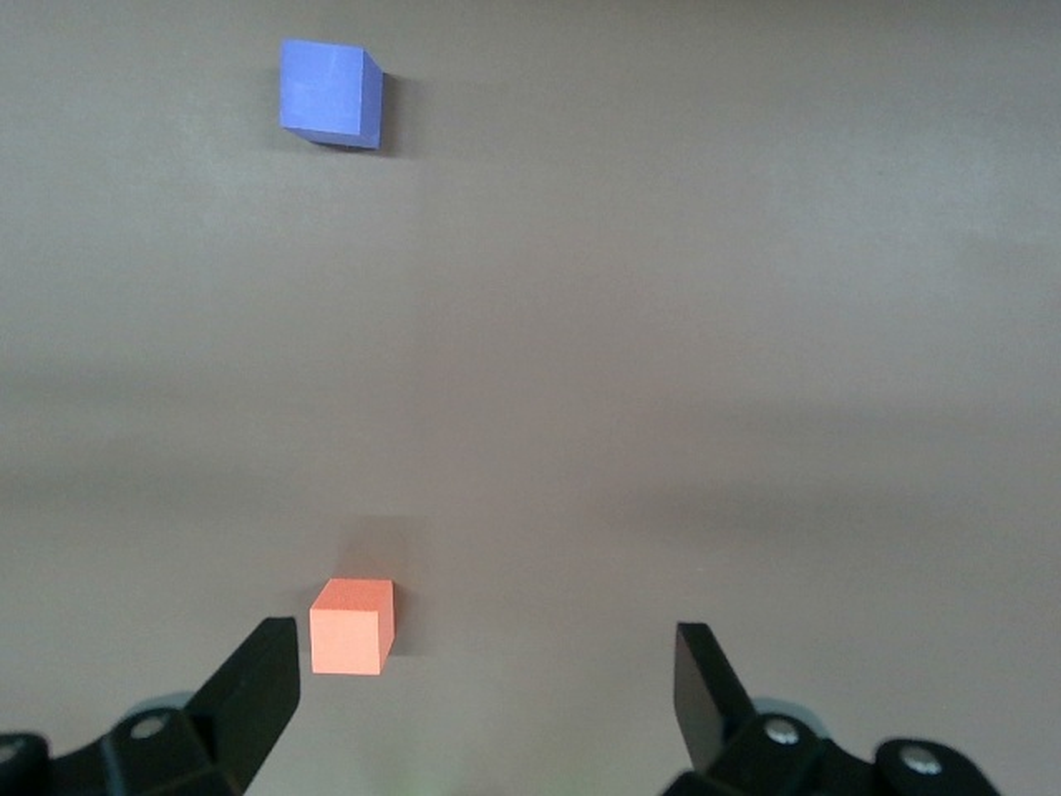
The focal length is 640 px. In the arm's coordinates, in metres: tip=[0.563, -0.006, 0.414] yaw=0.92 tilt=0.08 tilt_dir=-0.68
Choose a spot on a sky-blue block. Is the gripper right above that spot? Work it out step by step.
Sky-blue block: at (329, 82)
Where the gripper would land: (519, 378)
Error right in the image ≈ -0.132 m
Error up in the image ≈ 0.230 m
Image right, in the arm's axes = (cos(yaw), sin(yaw)) = (cos(0.92), sin(0.92)) = (0.606, 0.796)
Image up, in the arm's axes = (-sin(yaw), cos(yaw)) = (-0.796, 0.606)
Move = error right × image right + error up × image up = -0.132 × (0.606, 0.796) + 0.230 × (-0.796, 0.606) = (-0.263, 0.034) m
New position = tip + move = (0.563, -0.006) + (-0.263, 0.034) = (0.300, 0.028) m
Distance to move = √((-0.263)² + 0.034²) = 0.265 m
Lined up (within 0.02 m)? 0.265 ≥ 0.02, so no
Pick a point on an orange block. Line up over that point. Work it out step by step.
Orange block: at (352, 614)
Where the gripper would land: (519, 378)
Error right in the image ≈ -0.148 m
Error up in the image ≈ -0.199 m
Image right, in the arm's axes = (cos(yaw), sin(yaw)) = (cos(0.92), sin(0.92)) = (0.606, 0.796)
Image up, in the arm's axes = (-sin(yaw), cos(yaw)) = (-0.796, 0.606)
Move = error right × image right + error up × image up = -0.148 × (0.606, 0.796) + (-0.199) × (-0.796, 0.606) = (0.069, -0.238) m
New position = tip + move = (0.563, -0.006) + (0.069, -0.238) = (0.632, -0.244) m
Distance to move = √(0.069² + (-0.238)²) = 0.248 m
Lined up already (within 0.02 m)? 0.248 ≥ 0.02, so no
